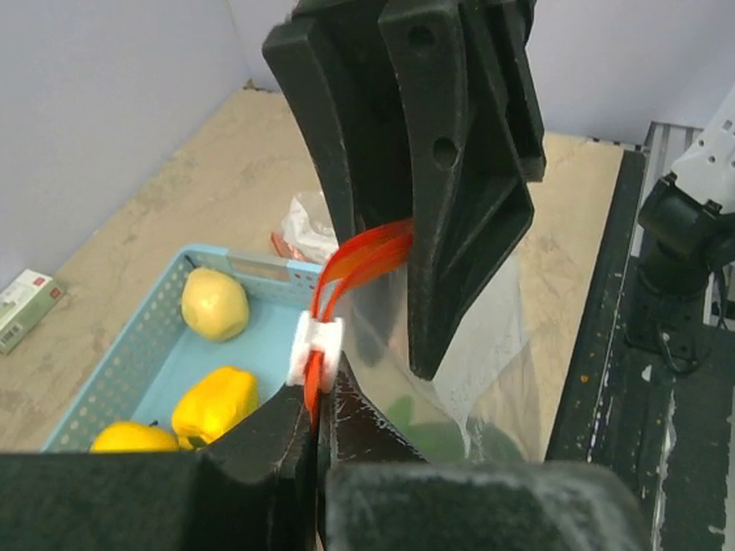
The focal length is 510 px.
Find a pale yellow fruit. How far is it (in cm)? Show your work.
Pixel: (213, 300)
Opposite edges: (183, 290), (247, 322)
Apparent size = √((247 − 183)² + (322 − 290)²) = 72 px
Physical size ≈ 8.2 cm
Depth = focal length × physical size ÷ apparent size = 510 × 8.2 ÷ 72 = 58.1 cm
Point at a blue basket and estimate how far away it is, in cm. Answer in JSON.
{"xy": [156, 359], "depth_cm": 59.3}
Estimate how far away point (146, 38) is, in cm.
79.6
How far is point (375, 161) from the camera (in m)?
0.18
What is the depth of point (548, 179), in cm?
71.9
